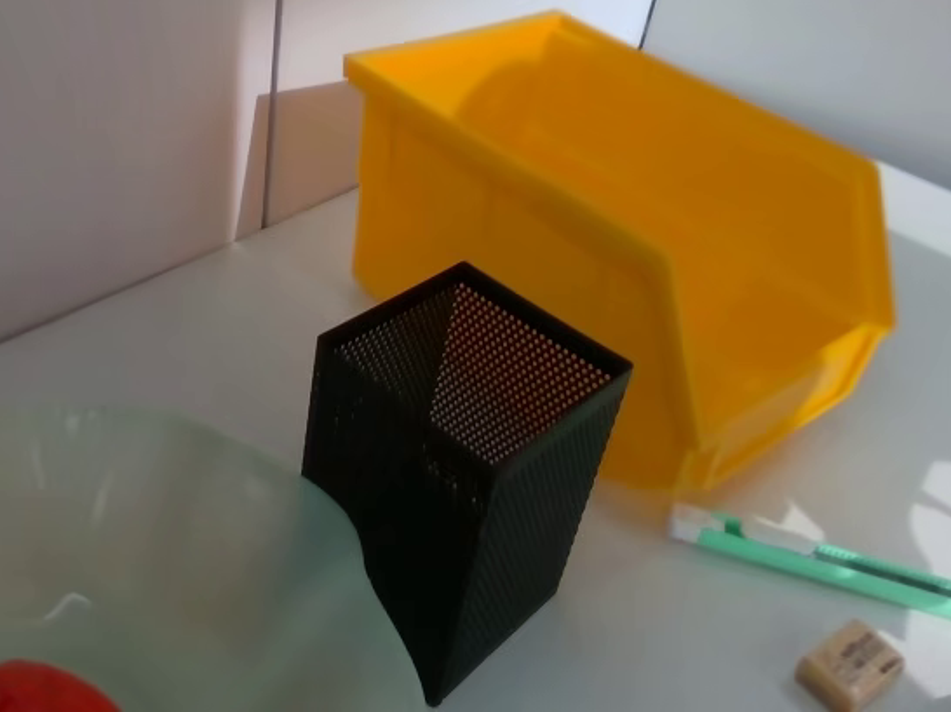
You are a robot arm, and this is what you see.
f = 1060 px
the plate compared to the knife, nearer	the plate
the pen holder grasp width	96 mm
